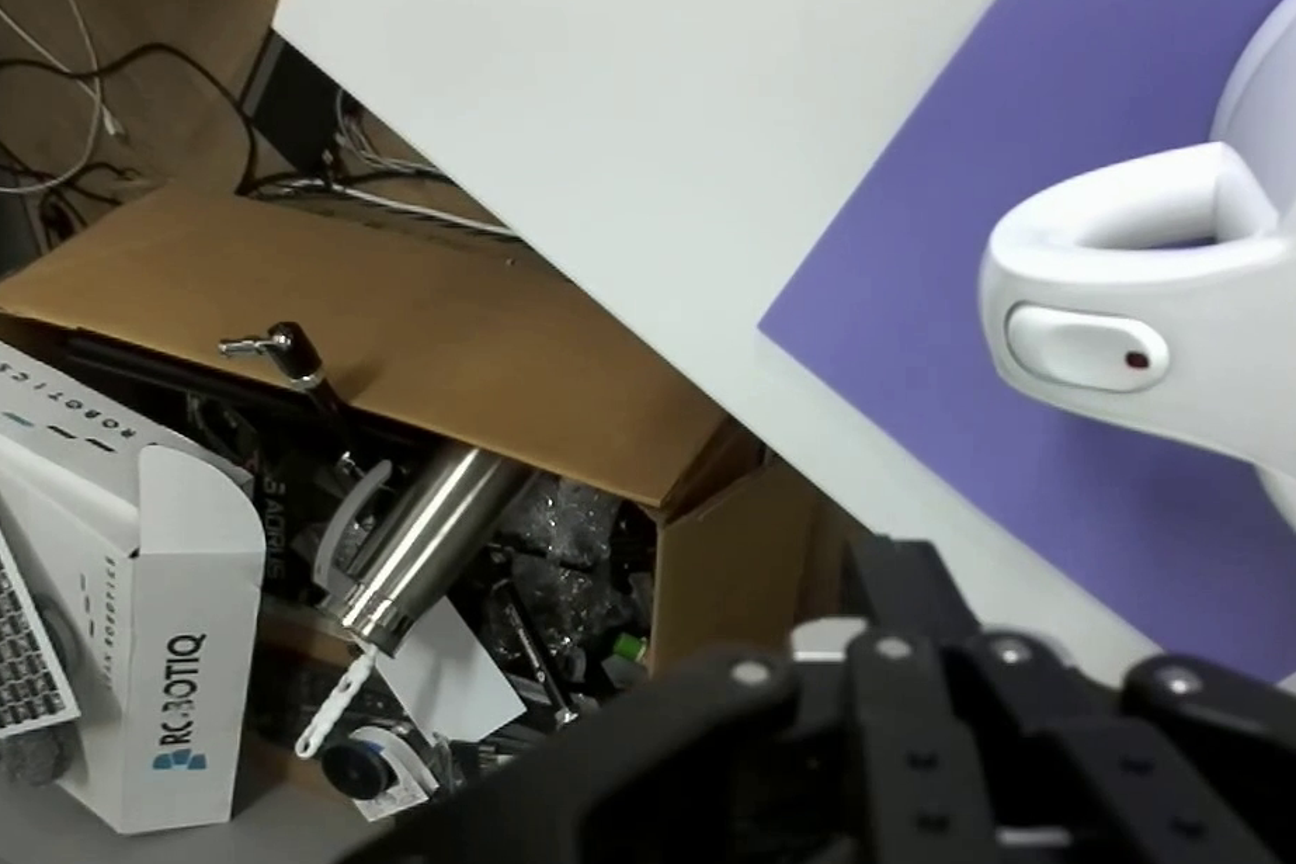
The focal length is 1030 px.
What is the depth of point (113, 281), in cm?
103.9
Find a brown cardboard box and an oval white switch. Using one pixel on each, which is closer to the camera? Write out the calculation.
Brown cardboard box: at (469, 347), depth: about 97.6 cm
Oval white switch: at (1093, 351), depth: about 21.5 cm
Comparison: 21.5 < 97.6
Closer to the camera: oval white switch
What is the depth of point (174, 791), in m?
1.156
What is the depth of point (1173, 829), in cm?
8.9
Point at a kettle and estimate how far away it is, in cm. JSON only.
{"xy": [1293, 295], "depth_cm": 19.1}
